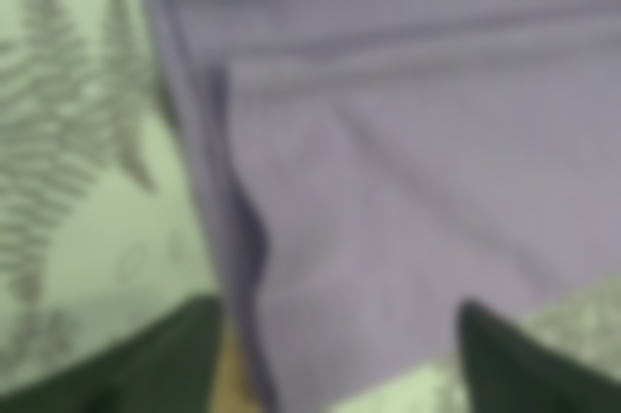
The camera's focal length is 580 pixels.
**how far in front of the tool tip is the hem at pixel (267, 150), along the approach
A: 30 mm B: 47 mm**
B: 47 mm

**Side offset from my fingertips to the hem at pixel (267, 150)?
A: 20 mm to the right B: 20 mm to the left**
B: 20 mm to the left

